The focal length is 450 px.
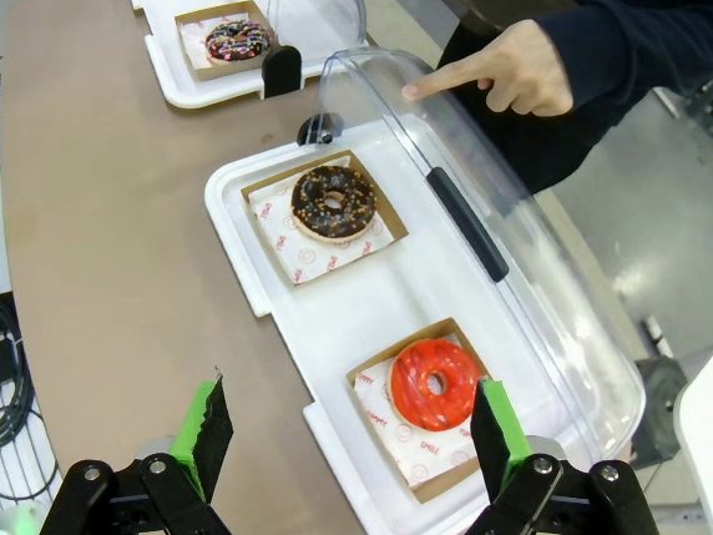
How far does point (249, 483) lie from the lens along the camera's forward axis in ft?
1.264

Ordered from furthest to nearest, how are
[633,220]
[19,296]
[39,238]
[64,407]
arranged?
1. [633,220]
2. [39,238]
3. [19,296]
4. [64,407]

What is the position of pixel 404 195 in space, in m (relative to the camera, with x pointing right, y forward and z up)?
(0.059, 0.543, 0.088)

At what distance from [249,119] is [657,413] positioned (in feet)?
4.322

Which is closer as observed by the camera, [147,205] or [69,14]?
[147,205]

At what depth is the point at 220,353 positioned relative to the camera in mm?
431

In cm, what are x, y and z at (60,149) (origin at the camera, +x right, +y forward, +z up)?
(-38.6, 48.6, 15.6)

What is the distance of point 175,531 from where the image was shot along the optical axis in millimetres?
71

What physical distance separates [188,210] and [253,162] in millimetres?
92

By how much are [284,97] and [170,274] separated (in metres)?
0.290

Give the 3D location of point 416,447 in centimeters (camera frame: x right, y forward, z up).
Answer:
(6.0, 41.8, -17.6)

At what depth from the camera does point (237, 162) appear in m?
0.492

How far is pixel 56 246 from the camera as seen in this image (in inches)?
17.21

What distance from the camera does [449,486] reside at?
0.395 meters

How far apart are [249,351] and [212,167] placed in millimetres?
228

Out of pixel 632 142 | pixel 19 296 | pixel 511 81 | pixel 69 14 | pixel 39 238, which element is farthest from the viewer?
pixel 632 142

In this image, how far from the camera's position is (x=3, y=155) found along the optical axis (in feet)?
1.530

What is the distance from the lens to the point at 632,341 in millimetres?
1583

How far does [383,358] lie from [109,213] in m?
0.349

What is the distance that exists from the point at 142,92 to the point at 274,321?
38.1cm

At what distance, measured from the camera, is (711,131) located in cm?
244.8

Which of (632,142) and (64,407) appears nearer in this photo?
(64,407)
